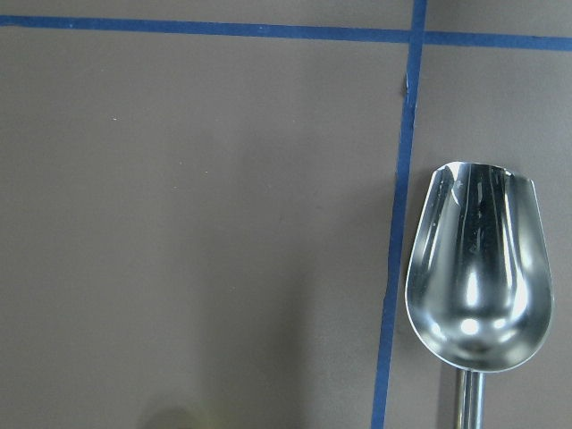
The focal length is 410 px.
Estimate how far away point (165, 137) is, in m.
0.343
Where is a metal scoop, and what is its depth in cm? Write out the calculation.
Position in the image: (479, 290)
Opposite edges: (406, 295), (551, 295)
Size in pixels = 551 - 406 = 145 px
Physical size: about 10.0 cm
Distance = focal length * physical size / size in pixels = 410 * 10.0 / 145 = 28.3 cm
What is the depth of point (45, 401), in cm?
36.2
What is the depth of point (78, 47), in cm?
35.0
